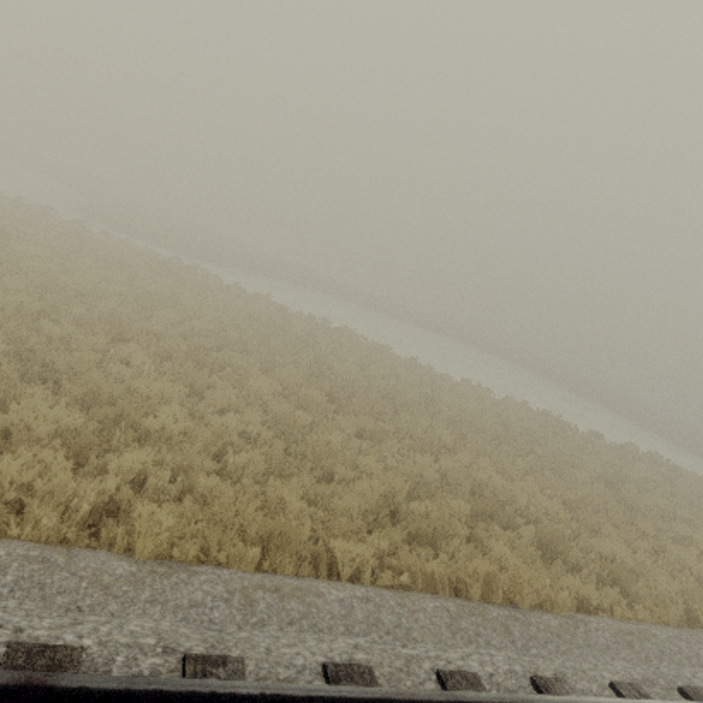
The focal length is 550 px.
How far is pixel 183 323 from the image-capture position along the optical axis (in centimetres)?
1641

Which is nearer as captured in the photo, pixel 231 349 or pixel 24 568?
pixel 24 568

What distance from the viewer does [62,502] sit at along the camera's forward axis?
658cm

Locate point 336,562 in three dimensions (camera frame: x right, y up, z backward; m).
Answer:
(-0.12, -2.59, -7.40)

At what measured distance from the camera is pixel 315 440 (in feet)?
35.4

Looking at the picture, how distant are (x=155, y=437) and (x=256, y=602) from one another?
4020 mm

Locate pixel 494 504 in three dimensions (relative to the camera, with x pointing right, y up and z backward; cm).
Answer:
(265, -273, -1018)

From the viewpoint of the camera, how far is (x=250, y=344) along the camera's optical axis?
15.9m

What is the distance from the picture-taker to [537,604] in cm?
774

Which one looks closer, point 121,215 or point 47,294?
point 47,294

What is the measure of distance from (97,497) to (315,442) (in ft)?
12.4

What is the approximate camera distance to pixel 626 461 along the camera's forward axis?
839 inches

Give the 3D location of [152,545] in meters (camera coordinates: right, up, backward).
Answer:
(-1.77, -1.74, -5.68)

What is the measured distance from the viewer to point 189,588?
17.9 feet

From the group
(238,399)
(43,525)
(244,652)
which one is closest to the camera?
(244,652)

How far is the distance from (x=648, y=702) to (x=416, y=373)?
16.3 metres

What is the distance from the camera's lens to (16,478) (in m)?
6.38

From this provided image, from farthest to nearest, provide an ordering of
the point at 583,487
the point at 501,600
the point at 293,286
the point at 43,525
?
the point at 293,286
the point at 583,487
the point at 501,600
the point at 43,525

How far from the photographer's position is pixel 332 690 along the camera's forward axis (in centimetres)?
431
